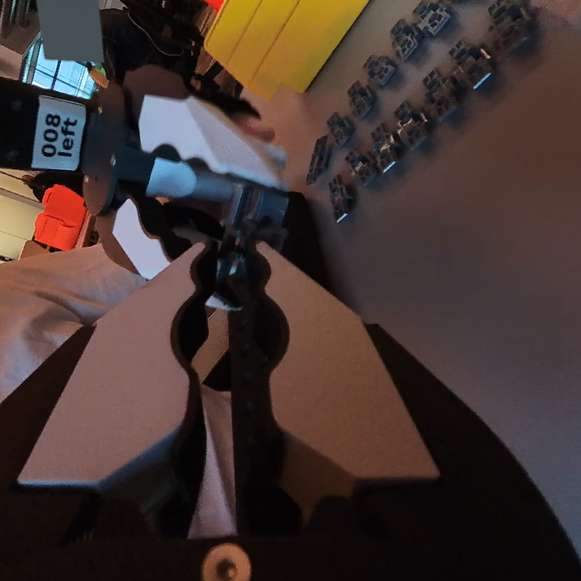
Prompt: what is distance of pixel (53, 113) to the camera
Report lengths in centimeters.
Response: approximately 21.0 centimetres

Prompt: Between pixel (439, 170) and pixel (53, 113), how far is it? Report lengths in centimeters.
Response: approximately 20.7 centimetres

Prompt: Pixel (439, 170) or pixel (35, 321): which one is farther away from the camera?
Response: pixel (35, 321)

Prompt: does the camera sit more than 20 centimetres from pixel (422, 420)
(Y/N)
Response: N

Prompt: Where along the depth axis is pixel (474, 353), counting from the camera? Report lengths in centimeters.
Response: approximately 18.1 centimetres

